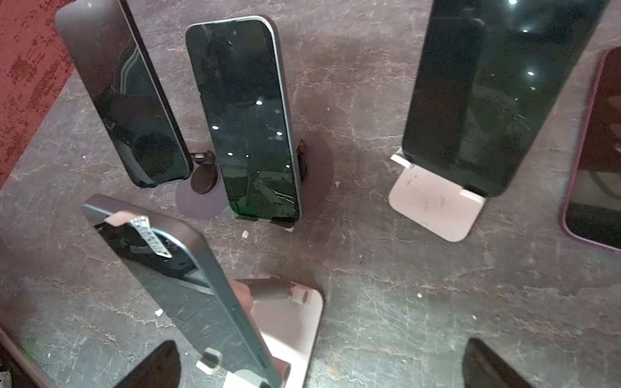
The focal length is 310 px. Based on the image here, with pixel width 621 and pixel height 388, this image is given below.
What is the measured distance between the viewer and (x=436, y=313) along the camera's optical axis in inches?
9.00

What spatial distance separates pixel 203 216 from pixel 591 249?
33.3cm

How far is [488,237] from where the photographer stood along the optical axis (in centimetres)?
23.1

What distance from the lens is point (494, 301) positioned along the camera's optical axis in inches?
8.56

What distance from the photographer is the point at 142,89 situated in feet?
0.815

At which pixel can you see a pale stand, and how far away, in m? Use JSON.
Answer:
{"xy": [433, 206], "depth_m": 0.245}

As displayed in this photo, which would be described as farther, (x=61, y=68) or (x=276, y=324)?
(x=61, y=68)

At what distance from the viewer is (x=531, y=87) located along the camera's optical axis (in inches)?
5.88

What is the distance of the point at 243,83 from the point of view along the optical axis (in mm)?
212

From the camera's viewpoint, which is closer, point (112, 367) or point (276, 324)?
point (276, 324)

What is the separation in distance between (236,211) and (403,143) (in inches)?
5.96

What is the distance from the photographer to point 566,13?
5.01 inches

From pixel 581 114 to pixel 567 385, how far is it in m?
0.182

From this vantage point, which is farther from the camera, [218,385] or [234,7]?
[234,7]

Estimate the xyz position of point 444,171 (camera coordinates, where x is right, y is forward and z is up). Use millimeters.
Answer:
(91, 206, 15)

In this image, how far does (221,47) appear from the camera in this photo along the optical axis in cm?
20.6

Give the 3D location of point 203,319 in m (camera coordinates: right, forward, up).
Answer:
(-0.055, 0.161, -0.060)

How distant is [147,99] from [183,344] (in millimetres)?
209
